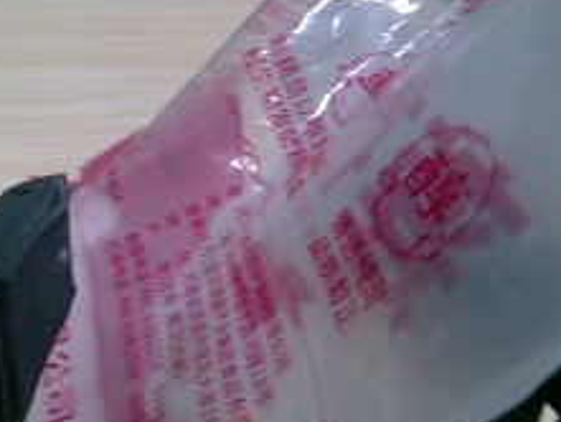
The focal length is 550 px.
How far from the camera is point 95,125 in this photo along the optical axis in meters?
0.253

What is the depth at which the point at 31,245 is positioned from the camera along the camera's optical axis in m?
0.075

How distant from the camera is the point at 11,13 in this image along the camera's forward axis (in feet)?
0.993

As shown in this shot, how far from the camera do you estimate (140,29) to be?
0.331 metres

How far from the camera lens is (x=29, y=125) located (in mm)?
239

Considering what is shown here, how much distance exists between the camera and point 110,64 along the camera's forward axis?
29.4 cm

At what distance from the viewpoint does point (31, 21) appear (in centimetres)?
30.2

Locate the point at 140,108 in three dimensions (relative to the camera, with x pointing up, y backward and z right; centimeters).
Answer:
(5.2, -27.3, -7.1)

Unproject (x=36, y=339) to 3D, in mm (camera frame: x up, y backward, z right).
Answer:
(-19, -76, -36)

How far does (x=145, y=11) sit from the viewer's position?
0.351m

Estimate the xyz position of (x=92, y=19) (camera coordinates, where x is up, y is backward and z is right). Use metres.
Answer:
(0.117, -0.324, -0.115)

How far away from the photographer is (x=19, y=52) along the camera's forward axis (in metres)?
0.278
